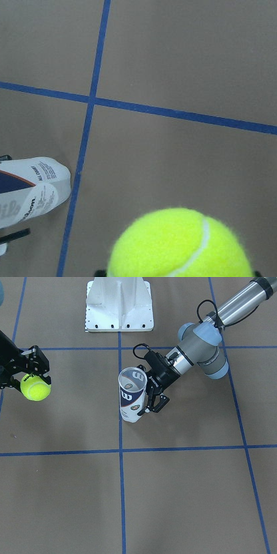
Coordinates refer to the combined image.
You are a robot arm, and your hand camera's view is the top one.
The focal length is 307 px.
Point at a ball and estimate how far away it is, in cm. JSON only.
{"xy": [180, 244], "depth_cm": 13.9}
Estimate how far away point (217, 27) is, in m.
0.384
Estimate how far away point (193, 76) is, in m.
0.389
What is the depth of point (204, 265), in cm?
13.3
